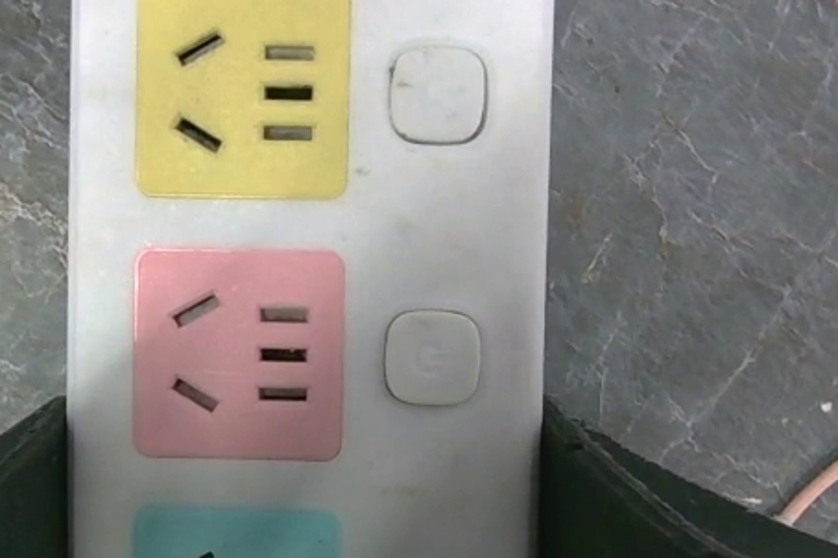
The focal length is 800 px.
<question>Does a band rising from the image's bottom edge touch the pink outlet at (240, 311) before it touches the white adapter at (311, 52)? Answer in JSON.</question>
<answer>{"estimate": "yes"}</answer>
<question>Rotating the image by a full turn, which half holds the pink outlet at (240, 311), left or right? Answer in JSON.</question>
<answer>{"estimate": "left"}</answer>
